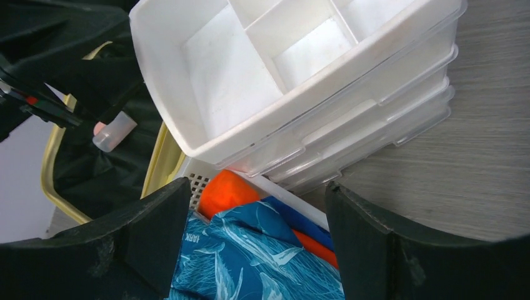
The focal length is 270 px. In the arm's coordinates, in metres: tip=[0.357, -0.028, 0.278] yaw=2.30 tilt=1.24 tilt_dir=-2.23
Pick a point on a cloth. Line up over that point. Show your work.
Cloth: pixel (245, 260)
Going straight down, the gripper lands at: (350, 219)
Gap right in the picture ≈ -0.087 m
Gap up in the picture ≈ -0.048 m
Picture right, in the arm's axes = (cos(yaw), sin(yaw)) = (cos(2.30), sin(2.30)) = (-0.666, 0.746)
Picture up, in the arm's axes = (-sin(yaw), cos(yaw)) = (-0.746, -0.666)
Move = gap right × picture right + gap up × picture up = -0.087 × (-0.666, 0.746) + (-0.048) × (-0.746, -0.666) = (0.094, -0.033) m
New position = tip + move = (0.357, -0.028) + (0.094, -0.033) = (0.451, -0.061) m
Distance to move = √(0.094² + (-0.033)²) = 0.100 m
Lined up to begin with (within 0.02 m)? 0.100 ≥ 0.02, so no
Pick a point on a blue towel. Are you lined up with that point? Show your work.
Blue towel: pixel (297, 221)
Going straight down, the gripper lands at: (350, 219)
Gap right in the picture ≈ -0.037 m
Gap up in the picture ≈ -0.008 m
Picture right, in the arm's axes = (cos(yaw), sin(yaw)) = (cos(2.30), sin(2.30)) = (-0.666, 0.746)
Picture up, in the arm's axes = (-sin(yaw), cos(yaw)) = (-0.746, -0.666)
Move = gap right × picture right + gap up × picture up = -0.037 × (-0.666, 0.746) + (-0.008) × (-0.746, -0.666) = (0.031, -0.022) m
New position = tip + move = (0.357, -0.028) + (0.031, -0.022) = (0.388, -0.050) m
Distance to move = √(0.031² + (-0.022)²) = 0.038 m
Lined up (within 0.02 m)? 0.038 ≥ 0.02, so no
